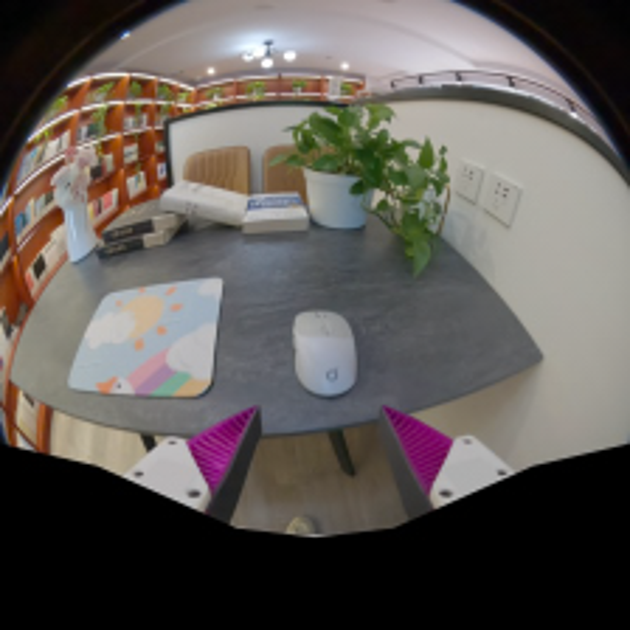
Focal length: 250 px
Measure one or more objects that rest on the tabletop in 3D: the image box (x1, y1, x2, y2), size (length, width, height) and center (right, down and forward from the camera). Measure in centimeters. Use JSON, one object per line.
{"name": "white computer mouse", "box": [292, 312, 357, 397], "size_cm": [8.7, 5.9, 3.8], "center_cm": [0.9, 3.9, 25.2]}

